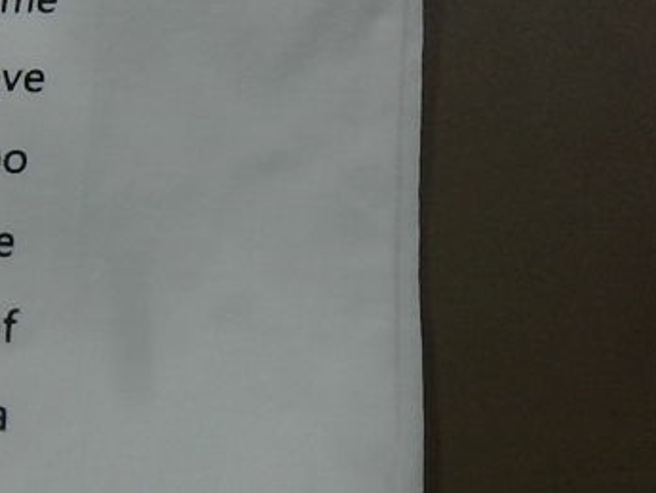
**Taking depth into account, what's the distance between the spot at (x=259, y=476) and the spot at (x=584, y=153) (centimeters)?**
11.1 cm

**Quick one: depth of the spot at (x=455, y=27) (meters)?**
0.221 m

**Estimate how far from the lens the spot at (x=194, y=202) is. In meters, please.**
0.225 m

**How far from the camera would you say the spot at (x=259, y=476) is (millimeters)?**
216 mm

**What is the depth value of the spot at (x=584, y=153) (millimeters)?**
213 mm

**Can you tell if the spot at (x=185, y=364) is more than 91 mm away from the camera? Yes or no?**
Yes

